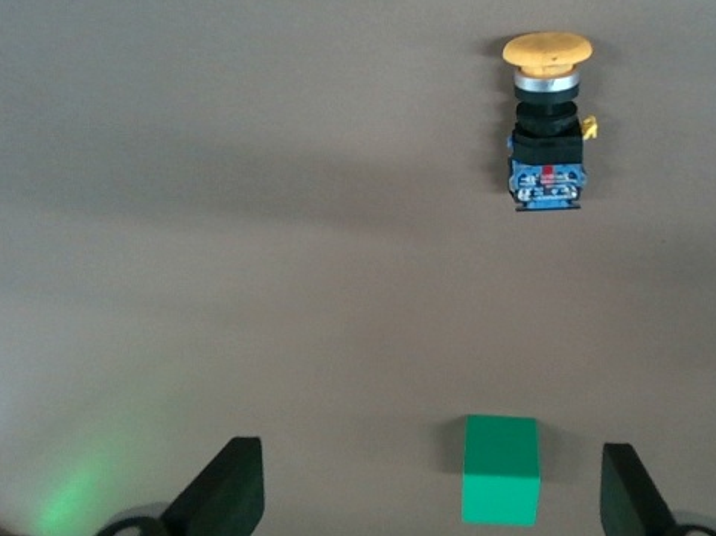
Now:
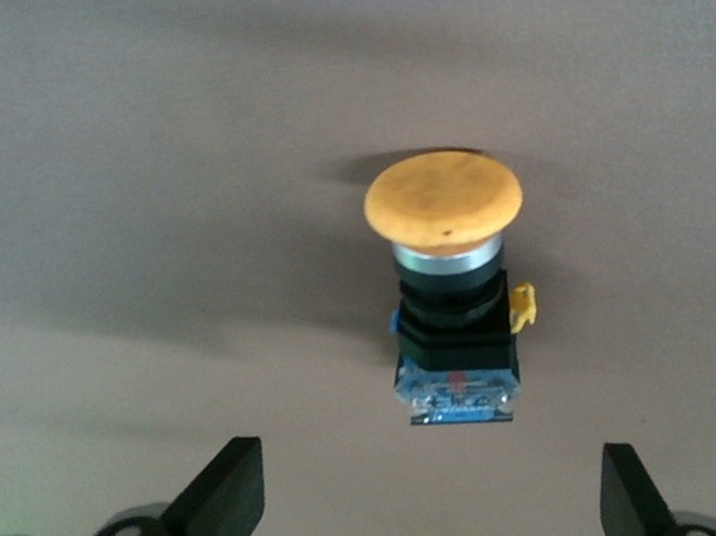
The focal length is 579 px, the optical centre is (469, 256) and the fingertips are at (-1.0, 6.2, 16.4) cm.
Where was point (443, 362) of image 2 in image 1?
[540, 158]
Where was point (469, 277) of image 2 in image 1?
[562, 95]
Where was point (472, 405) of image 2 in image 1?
[556, 194]
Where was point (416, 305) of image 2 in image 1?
[527, 118]
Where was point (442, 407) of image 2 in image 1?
[537, 196]
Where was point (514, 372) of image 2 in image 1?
[582, 168]
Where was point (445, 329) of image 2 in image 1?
[543, 136]
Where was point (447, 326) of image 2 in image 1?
[544, 134]
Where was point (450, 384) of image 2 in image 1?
[543, 177]
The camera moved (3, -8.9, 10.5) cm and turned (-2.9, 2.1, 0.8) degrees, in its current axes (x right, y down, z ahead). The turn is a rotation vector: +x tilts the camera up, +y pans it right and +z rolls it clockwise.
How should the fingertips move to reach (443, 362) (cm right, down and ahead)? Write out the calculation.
In image 1: (540, 158)
Lens distortion: small
Without the rotation = (540, 158) rotated by (2.9, -2.1, -0.8) degrees = (518, 127)
Parallax in y = 127 - 362 = -235 px
Pixels from centre = 127 - 256 = -129 px
Depth = (focal length * move down - pixels from centre * move ahead) / parallax = (579 * (-8.9) - (-129) * 10.5) / (-235) = (-5153.1 - (-1354.5)) / (-235) = -3798.6 / (-235) = 16.2 cm
Right of the camera = (x - centre x) * depth / focal length = (443 - 469) * 16.2 / 579 = -0.7 cm
Down from the camera = (y - centre y) * depth / focal length = (362 - 256) * 16.2 / 579 = 3.0 cm
From the fingertips = (right, down, depth) - fingertips = (-0.7, 3.0, 16.2) - (-1.0, 6.2, 16.4) = (0.3, -3.2, -0.2) cm
Is that point where the fingertips would close? no
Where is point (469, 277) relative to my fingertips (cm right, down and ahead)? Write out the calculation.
In image 1: (562, 95)
Lens distortion: small
Without the rotation = (562, 95) rotated by (2.9, -2.1, -0.8) degrees = (539, 63)
Parallax in y = 63 - 277 = -214 px
Pixels from centre = 63 - 256 = -193 px
Depth = (focal length * move down - pixels from centre * move ahead) / parallax = (579 * (-8.9) - (-193) * 10.5) / (-214) = (-5153.1 - (-2026.5)) / (-214) = -3126.6 / (-214) = 14.6 cm
Right of the camera = (x - centre x) * depth / focal length = (469 - 469) * 14.6 / 579 = 0.0 cm
Down from the camera = (y - centre y) * depth / focal length = (277 - 256) * 14.6 / 579 = 0.5 cm
From the fingertips = (right, down, depth) - fingertips = (0.0, 0.5, 14.6) - (-1.0, 6.2, 16.4) = (1.0, -5.7, -1.8) cm
Is that point where the fingertips would close? no
